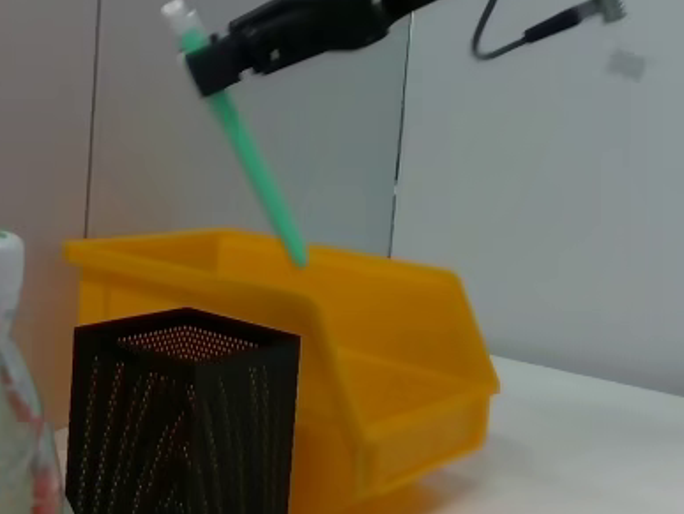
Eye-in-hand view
Prompt: Is the point at column 444, row 400 out past 800 millimeters from the camera?
Response: No.

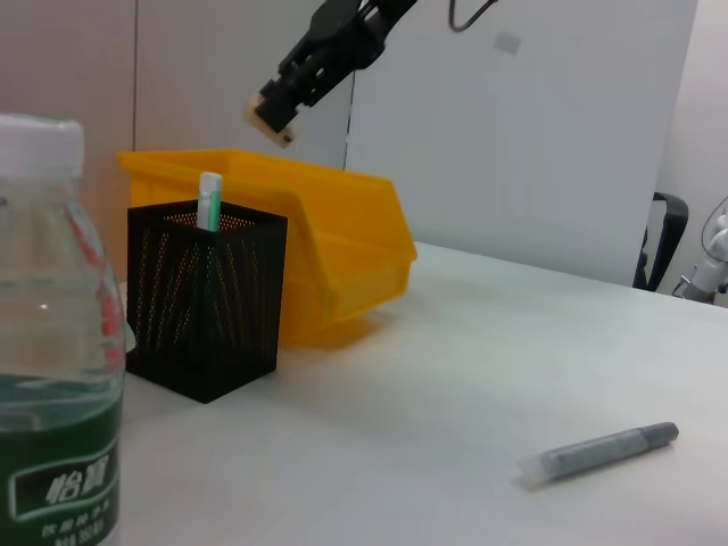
Prompt: Is the point at column 139, row 428 out past 200 millimeters from the camera?
Response: Yes.

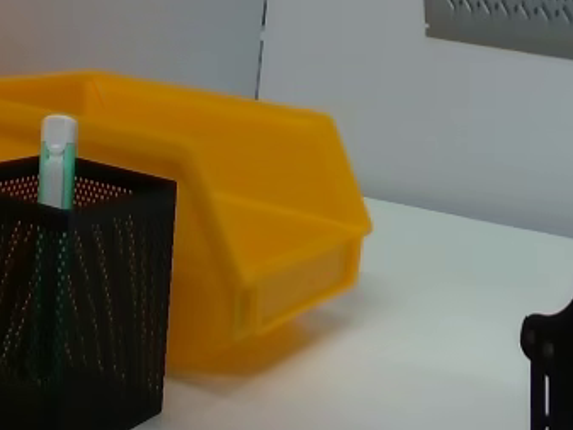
Prompt: Is the point at column 493, row 347 out past 270 millimeters from the camera?
Response: Yes.

